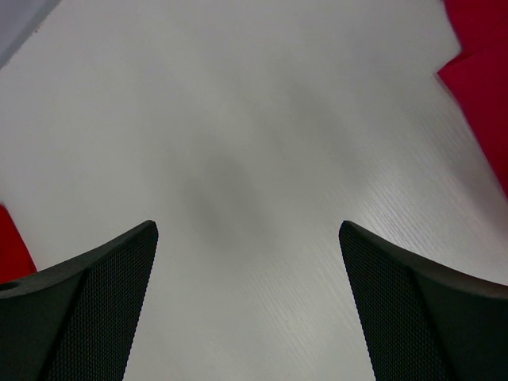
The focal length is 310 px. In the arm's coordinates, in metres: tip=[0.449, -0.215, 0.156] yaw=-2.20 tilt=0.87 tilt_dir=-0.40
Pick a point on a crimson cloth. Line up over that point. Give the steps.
Crimson cloth: pixel (475, 75)
Going straight down, the gripper lands at: (289, 206)
Gap right in the image ≈ 0.140 m
Gap up in the image ≈ 0.100 m
Image right, in the arm's axes = (cos(yaw), sin(yaw)) = (cos(-2.20), sin(-2.20)) = (-0.589, -0.808)
Image up, in the arm's axes = (-sin(yaw), cos(yaw)) = (0.808, -0.589)
Move = gap right × image right + gap up × image up = 0.140 × (-0.589, -0.808) + 0.100 × (0.808, -0.589) = (-0.002, -0.172) m
Target = tip + move = (0.449, -0.215) + (-0.002, -0.172) = (0.447, -0.387) m
Distance to move = √((-0.002)² + (-0.172)²) = 0.172 m
Lined up to begin with (within 0.02 m)? 0.172 ≥ 0.02, so no
